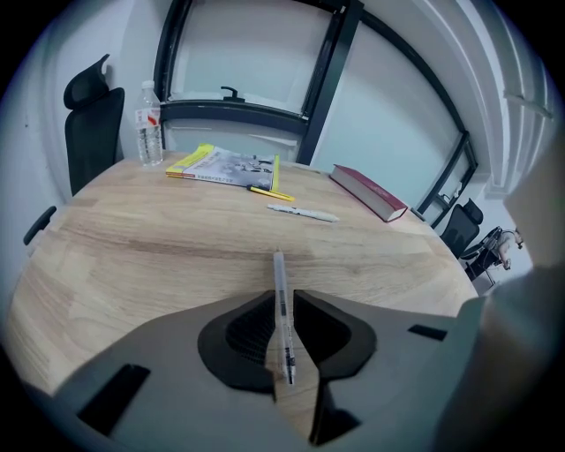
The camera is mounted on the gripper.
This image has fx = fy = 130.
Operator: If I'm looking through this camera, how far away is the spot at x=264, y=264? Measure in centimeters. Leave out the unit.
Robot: 15.5
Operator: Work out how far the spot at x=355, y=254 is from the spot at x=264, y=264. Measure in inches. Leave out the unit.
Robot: 6.0
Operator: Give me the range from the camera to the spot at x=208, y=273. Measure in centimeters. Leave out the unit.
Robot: 12.9
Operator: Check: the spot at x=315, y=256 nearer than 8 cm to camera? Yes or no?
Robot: no
